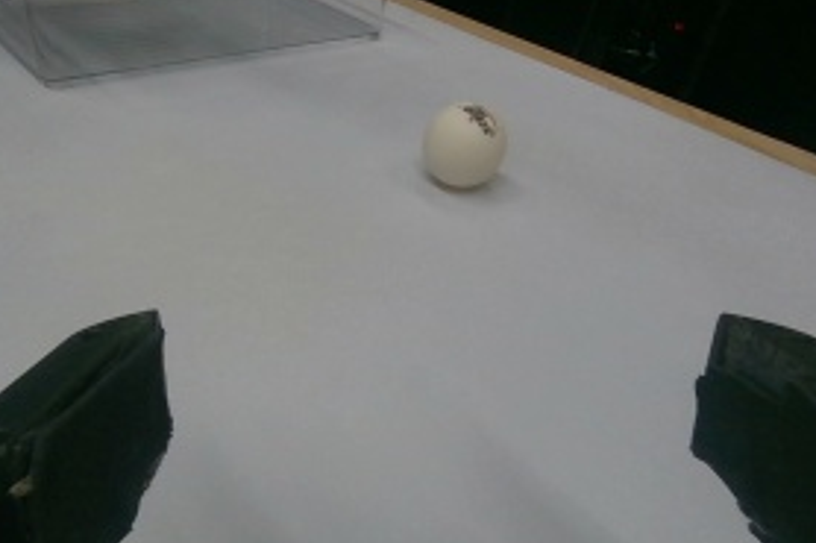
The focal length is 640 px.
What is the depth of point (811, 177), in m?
0.370
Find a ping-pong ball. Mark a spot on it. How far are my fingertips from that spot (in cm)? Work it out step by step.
Where the fingertips would meet: at (416, 348), depth ≈ 11.2 cm
Ping-pong ball: at (465, 142), depth ≈ 28.8 cm
Forward = object depth - fingertip depth = 28.8 - 11.2 = 17.6 cm
Right of the fingertips ≈ 3.6 cm
Down from the fingertips ≈ -8.3 cm
Total distance = √(forward² + right² + down²) = √(17.6² + 3.6² + (-8.3)²) = 19.8 cm
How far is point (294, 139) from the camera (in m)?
0.337
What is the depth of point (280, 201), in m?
0.287
